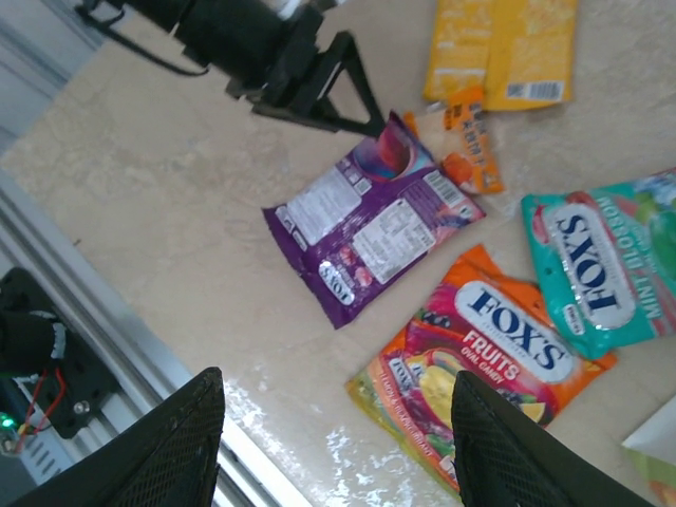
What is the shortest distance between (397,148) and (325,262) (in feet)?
0.394

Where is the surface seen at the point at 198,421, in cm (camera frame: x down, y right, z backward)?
(3.3, -2.7, -8.0)

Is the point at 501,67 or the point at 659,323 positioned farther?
the point at 501,67

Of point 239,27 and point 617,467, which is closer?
point 239,27

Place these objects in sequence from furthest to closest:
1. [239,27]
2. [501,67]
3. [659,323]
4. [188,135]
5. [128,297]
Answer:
1. [188,135]
2. [128,297]
3. [501,67]
4. [659,323]
5. [239,27]

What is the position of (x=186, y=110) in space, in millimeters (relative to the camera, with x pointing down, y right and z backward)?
(-163, -173, -481)

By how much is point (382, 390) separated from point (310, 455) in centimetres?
8.7

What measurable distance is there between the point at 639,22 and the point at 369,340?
1.273ft

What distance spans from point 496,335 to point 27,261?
50.8cm

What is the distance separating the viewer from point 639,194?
0.316 metres

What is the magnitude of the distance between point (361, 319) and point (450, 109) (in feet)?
0.688

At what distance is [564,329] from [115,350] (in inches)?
16.33

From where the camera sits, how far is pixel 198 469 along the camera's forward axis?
0.268ft

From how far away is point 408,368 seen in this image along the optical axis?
1.087 feet

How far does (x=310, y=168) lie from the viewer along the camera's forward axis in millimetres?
424

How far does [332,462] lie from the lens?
1.132ft

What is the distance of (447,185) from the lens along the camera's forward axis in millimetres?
355

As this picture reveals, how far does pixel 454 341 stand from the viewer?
32.4 cm

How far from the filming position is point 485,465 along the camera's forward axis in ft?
0.251

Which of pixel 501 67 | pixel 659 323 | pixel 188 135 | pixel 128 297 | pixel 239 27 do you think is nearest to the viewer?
pixel 239 27

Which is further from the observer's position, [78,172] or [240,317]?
[78,172]

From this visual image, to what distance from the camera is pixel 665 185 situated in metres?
0.316

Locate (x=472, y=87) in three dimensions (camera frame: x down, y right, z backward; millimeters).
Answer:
(-153, 128, -387)
